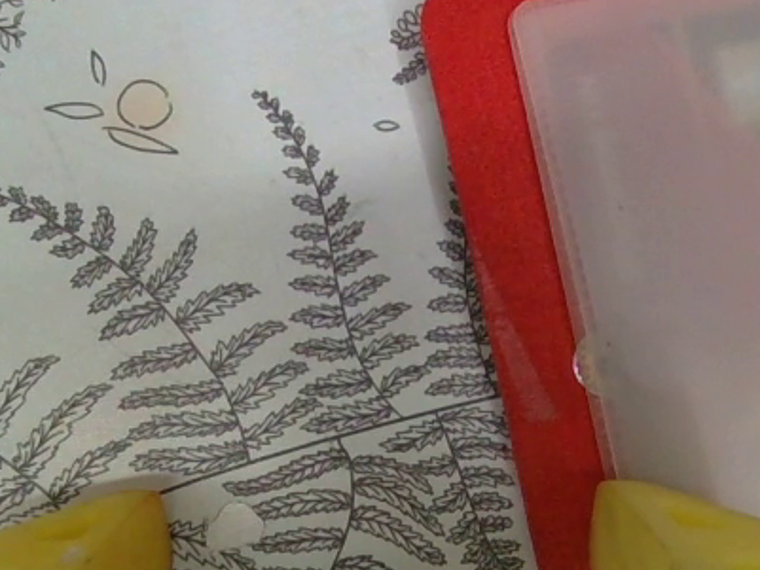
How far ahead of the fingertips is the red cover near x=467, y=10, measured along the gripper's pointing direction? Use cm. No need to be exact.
3 cm from the fingertips.

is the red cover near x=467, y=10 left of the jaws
no

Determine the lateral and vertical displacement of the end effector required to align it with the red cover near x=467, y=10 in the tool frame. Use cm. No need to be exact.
Go 1 cm to the right and 6 cm up.

